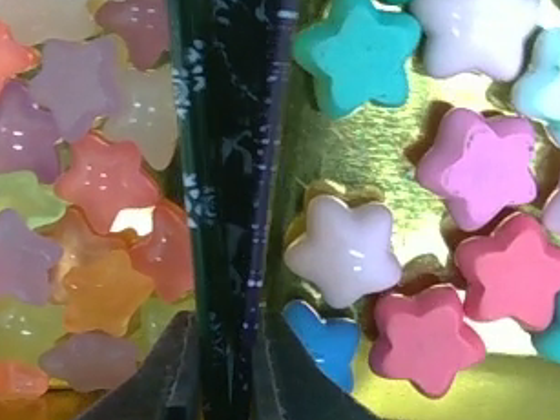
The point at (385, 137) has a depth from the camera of 0.16 m.
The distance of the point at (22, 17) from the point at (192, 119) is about 0.04 m.
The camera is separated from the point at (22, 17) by 0.15 m.
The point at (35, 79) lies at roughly 0.15 m from the camera.
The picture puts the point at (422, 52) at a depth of 0.15 m.
